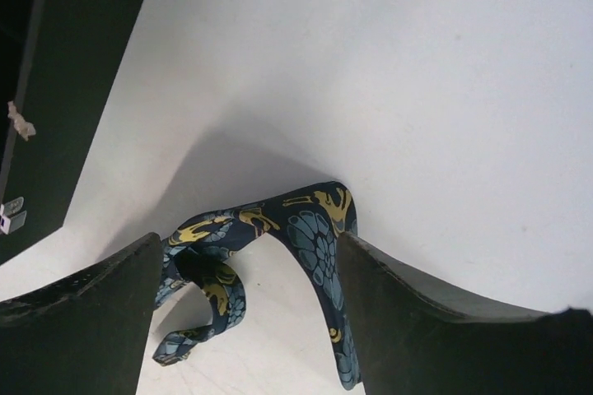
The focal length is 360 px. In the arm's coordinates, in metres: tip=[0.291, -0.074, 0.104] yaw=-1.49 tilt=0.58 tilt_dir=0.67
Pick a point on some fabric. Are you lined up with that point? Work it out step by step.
Fabric: pixel (305, 216)
Spot straight below the gripper: (299, 167)
Offset right in the picture ~ 0.015 m
Offset up in the picture ~ -0.011 m
Picture right, in the arm's axes = (cos(yaw), sin(yaw)) = (cos(-1.49), sin(-1.49)) = (0.081, -0.997)
Picture up, in the arm's axes = (-sin(yaw), cos(yaw)) = (0.997, 0.081)
Move = offset right * picture right + offset up * picture up = 0.015 * (0.081, -0.997) + (-0.011) * (0.997, 0.081) = (-0.010, -0.016) m
Target = tip + move = (0.291, -0.074) + (-0.010, -0.016) = (0.281, -0.090) m
Length of the move = sqrt((-0.010)**2 + (-0.016)**2) = 0.019 m
Lined up (within 0.02 m)? 0.019 < 0.02, so yes
